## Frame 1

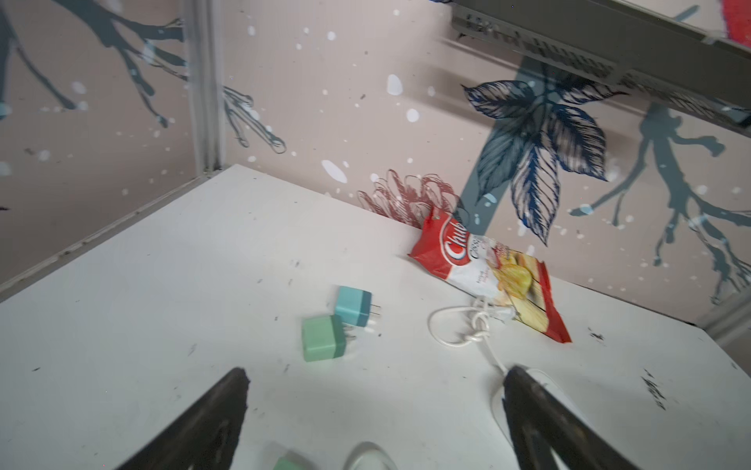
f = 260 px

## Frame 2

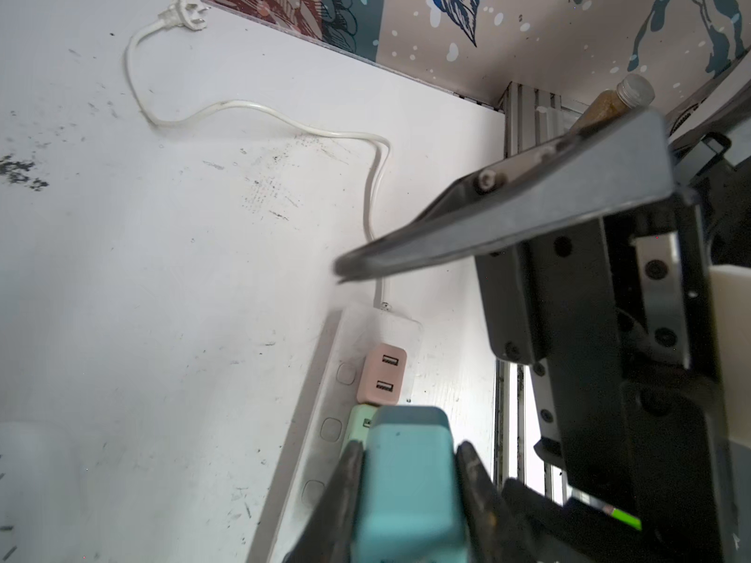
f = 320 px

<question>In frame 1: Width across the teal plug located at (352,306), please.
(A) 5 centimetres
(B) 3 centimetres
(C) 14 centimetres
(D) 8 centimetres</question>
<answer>(A) 5 centimetres</answer>
